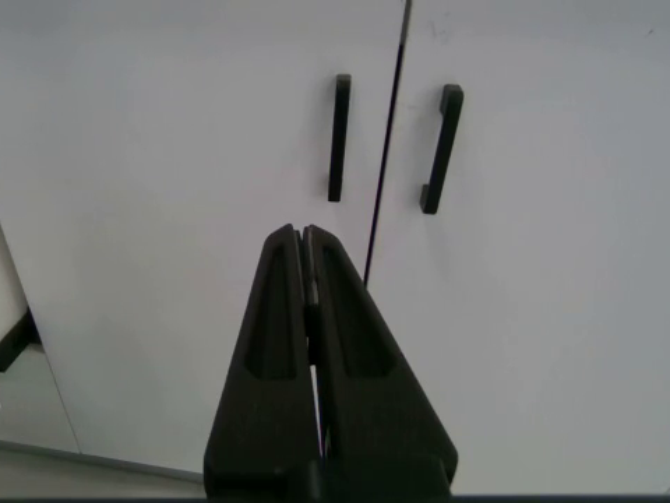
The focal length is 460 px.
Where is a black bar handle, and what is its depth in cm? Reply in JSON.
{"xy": [454, 95], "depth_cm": 36.2}
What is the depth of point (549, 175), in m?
0.41
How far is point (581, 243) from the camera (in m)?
0.44
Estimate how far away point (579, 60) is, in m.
0.35
